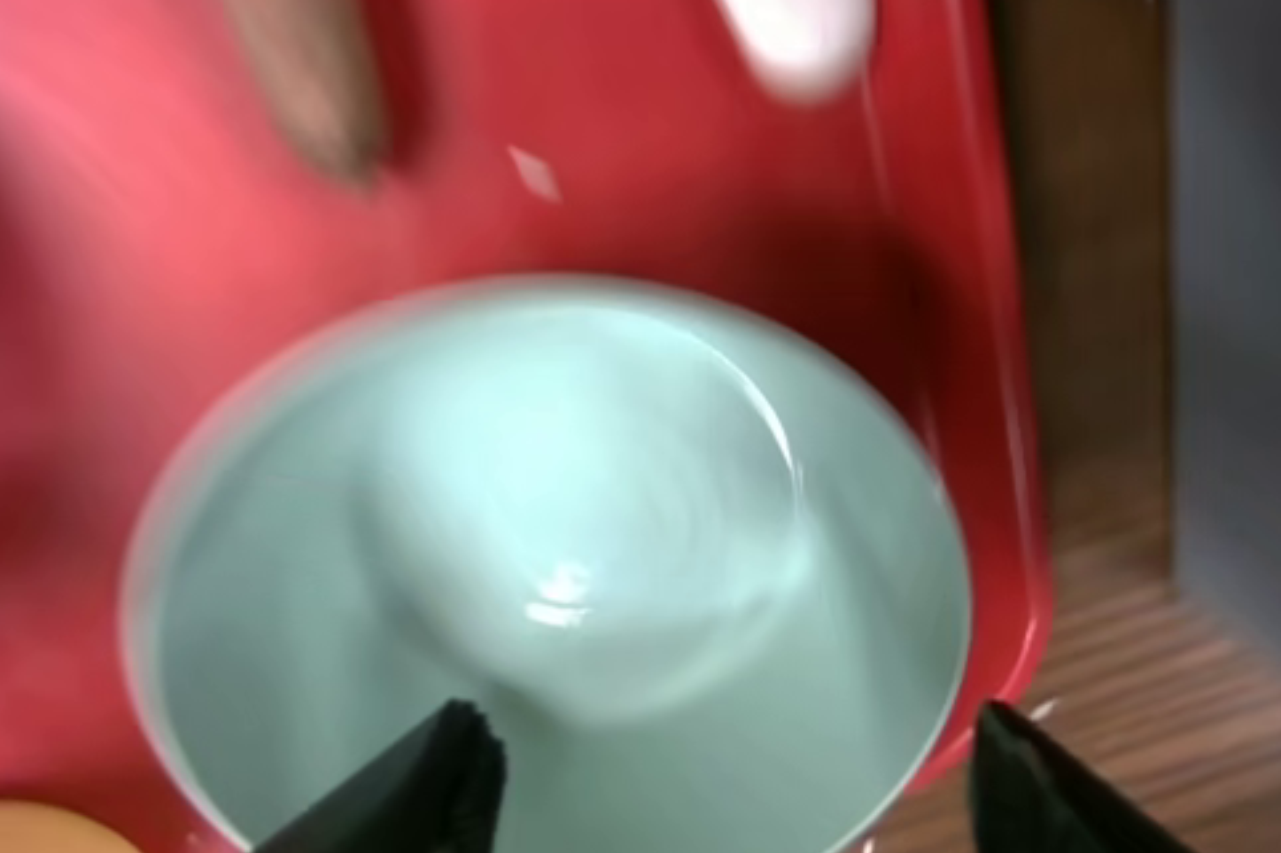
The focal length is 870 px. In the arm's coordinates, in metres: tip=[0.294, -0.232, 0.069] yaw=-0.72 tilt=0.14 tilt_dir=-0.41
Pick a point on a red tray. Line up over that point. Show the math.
Red tray: at (123, 248)
Going straight down, the gripper lands at: (679, 459)
Offset right in the picture ≈ -0.088 m
Offset up in the picture ≈ 0.041 m
Picture right, in the arm's axes = (cos(yaw), sin(yaw)) = (cos(-0.72), sin(-0.72)) = (0.752, -0.659)
Picture up, in the arm's axes = (-sin(yaw), cos(yaw)) = (0.659, 0.752)
Move = offset right * picture right + offset up * picture up = -0.088 * (0.752, -0.659) + 0.041 * (0.659, 0.752) = (-0.039, 0.089) m
Goal = tip + move = (0.294, -0.232) + (-0.039, 0.089) = (0.255, -0.143) m
Distance to move = sqrt((-0.039)^2 + 0.089^2) = 0.097 m
Lined up to begin with (within 0.02 m)? 0.097 >= 0.02, so no
